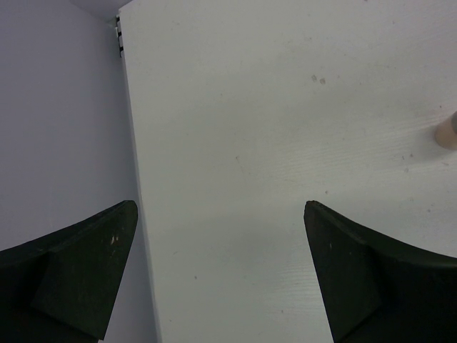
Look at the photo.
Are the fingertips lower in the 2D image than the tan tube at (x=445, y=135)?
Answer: Yes.
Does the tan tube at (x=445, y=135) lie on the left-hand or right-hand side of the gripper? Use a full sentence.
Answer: Relative to the end effector, the tan tube at (x=445, y=135) falls on the right.
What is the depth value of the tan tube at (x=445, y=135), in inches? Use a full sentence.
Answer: The image puts the tan tube at (x=445, y=135) at a depth of 9.9 inches.
